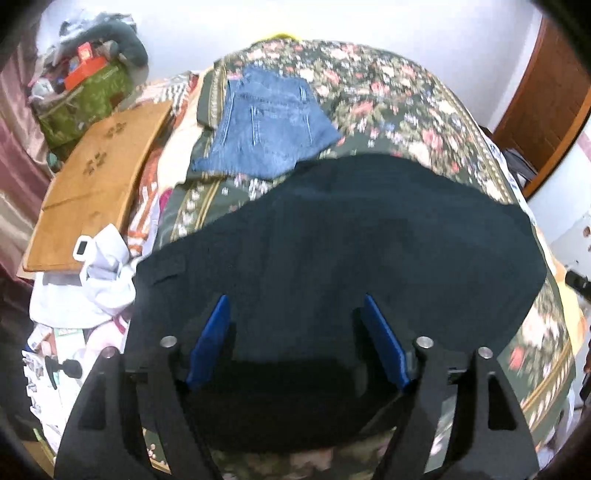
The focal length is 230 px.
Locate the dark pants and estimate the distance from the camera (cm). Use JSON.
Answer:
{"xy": [351, 251], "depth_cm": 16.1}

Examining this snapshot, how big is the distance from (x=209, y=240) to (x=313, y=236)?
101 mm

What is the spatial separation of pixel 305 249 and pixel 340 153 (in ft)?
0.544

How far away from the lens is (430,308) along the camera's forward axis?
127 millimetres

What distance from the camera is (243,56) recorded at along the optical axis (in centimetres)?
49.3

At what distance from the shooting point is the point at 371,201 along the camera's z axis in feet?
0.595

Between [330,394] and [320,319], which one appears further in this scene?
[320,319]

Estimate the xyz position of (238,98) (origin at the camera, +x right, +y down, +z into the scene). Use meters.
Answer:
(-0.114, -0.276, 0.377)

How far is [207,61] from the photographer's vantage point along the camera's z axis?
0.995 meters

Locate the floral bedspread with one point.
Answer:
(388, 96)

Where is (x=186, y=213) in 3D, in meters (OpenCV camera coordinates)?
(-0.141, -0.032, 0.268)

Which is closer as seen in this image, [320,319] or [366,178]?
[320,319]

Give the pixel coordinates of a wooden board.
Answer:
[100, 181]

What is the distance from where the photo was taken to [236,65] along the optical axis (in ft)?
1.576

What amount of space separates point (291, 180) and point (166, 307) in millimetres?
171

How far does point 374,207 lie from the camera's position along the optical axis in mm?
177

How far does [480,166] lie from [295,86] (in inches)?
18.64

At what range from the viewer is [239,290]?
0.559ft

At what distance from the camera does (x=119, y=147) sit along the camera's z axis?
0.377 metres

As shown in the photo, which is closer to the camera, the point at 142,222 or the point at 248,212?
the point at 248,212
